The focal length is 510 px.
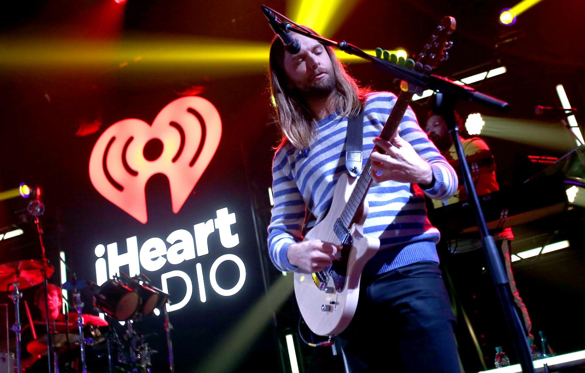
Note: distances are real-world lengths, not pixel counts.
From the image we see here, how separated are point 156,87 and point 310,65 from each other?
21.0 ft

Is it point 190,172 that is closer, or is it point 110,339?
point 110,339

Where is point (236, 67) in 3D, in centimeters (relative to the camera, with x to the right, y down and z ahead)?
(-84, -177, 759)

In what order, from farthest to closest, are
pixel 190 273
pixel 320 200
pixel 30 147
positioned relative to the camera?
1. pixel 30 147
2. pixel 190 273
3. pixel 320 200

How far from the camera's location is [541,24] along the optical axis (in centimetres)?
684

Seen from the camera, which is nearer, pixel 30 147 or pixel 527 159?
pixel 527 159

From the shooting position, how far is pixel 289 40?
6.19 feet

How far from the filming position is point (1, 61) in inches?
305

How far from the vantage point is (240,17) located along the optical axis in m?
7.32

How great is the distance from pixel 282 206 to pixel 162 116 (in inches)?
235

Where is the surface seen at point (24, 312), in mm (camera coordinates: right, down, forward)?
(-4891, 2293, 9312)

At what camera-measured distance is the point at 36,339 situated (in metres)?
6.50

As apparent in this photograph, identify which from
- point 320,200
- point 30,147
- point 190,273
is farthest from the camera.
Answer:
point 30,147

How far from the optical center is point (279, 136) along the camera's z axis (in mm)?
7152

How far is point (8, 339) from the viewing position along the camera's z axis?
625cm

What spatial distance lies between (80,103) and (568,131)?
24.7 feet

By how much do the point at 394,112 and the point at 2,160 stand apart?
895cm

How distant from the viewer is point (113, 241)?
784 centimetres

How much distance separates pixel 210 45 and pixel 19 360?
4.87 meters

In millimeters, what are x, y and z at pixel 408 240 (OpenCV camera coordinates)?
(421, 197, 1849)

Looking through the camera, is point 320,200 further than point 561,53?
No

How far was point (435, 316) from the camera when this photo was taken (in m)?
1.73

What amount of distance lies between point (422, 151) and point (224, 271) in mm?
5318
